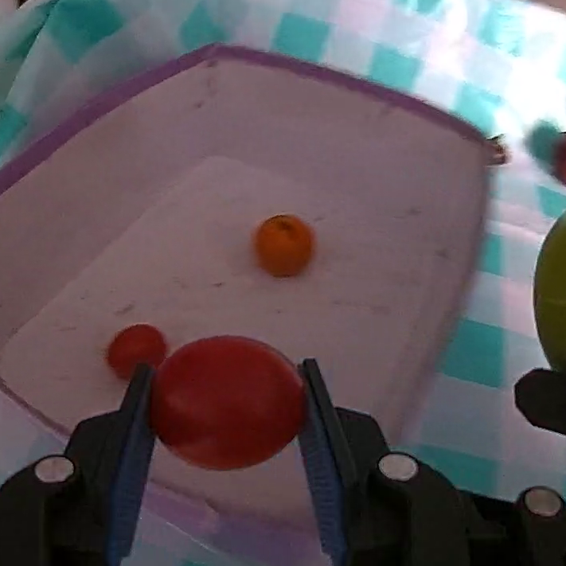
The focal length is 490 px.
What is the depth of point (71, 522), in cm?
6.8
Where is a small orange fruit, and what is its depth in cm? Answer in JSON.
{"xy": [283, 247], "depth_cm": 35.1}
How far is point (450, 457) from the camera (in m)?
0.272
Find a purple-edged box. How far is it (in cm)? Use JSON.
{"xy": [391, 107], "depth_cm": 35.6}
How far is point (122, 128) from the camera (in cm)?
35.4
